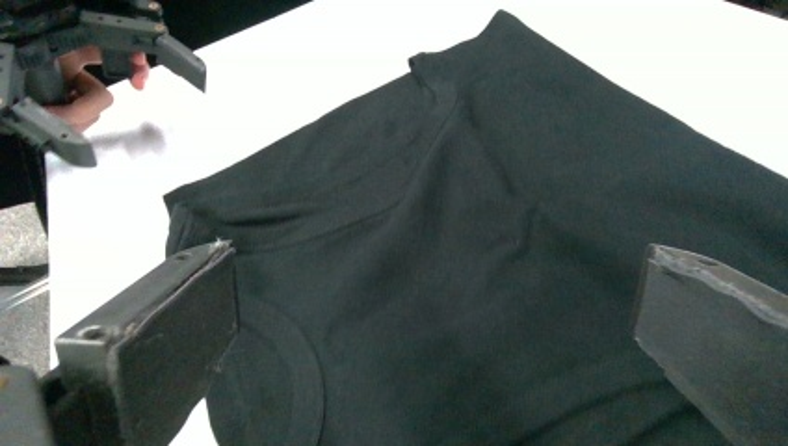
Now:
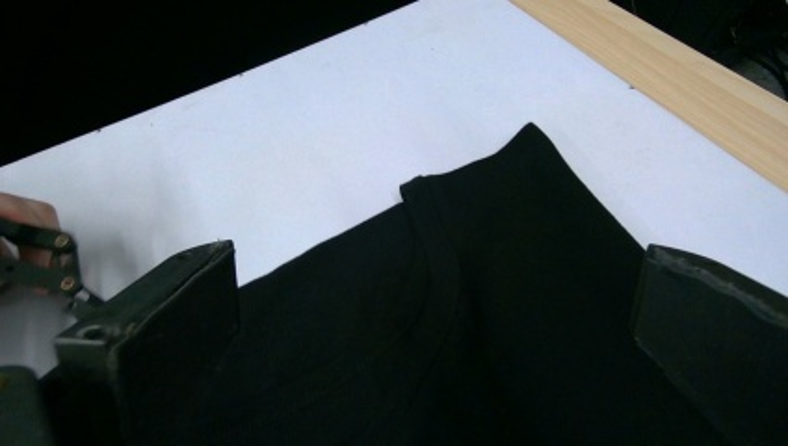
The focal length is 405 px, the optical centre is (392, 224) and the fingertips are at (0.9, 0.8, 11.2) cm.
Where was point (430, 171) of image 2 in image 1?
[430, 49]
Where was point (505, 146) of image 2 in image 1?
[484, 30]
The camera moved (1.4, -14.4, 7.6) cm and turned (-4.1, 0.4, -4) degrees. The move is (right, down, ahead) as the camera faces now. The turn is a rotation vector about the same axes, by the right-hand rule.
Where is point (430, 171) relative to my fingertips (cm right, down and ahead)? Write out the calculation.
Same point in image 1: (430, 49)
Lens distortion: small
With the camera's turn undone = (430, 49) rotated by (4.1, -0.4, 4) degrees = (442, 17)
Parallax in y = 17 − 171 = -154 px
Pixels from centre = 17 − 224 = -207 px
Depth = (focal length × move down − pixels from centre × move ahead) ÷ parallax = (405 × (-14.4) − (-207) × 7.6) ÷ (-154) = (-5832 − (-1573.2)) ÷ (-154) = -4258.8 ÷ (-154) = 27.7 cm
Right of the camera = (x − centre x) × depth ÷ focal length = (430 − 392) × 27.7 ÷ 405 = 2.6 cm
Down from the camera = (y − centre y) × depth ÷ focal length = (171 − 224) × 27.7 ÷ 405 = -3.6 cm
From the fingertips = (right, down, depth) − fingertips = (2.6, -3.6, 27.7) − (0.9, 0.8, 11.2) = (1.7, -4.4, 16.5) cm
Would closing now pinch that exact spot? no
